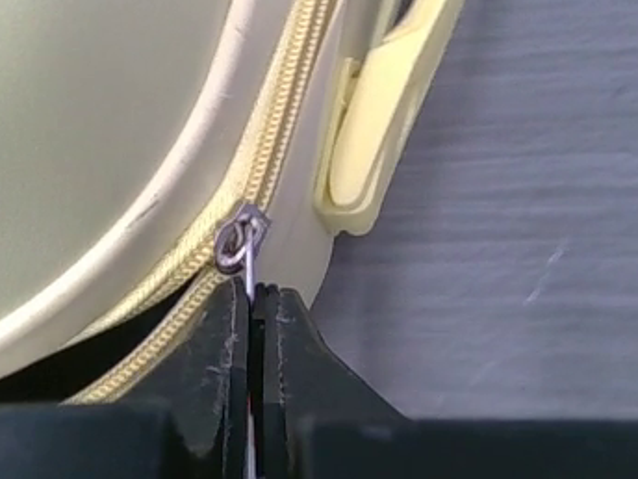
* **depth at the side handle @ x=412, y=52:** 21 cm
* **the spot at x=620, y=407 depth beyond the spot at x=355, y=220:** 3 cm
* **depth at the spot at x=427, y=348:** 25 cm
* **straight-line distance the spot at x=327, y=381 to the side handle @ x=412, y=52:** 14 cm
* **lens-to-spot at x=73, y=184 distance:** 14 cm
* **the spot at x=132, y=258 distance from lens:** 14 cm
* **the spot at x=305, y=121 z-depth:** 17 cm
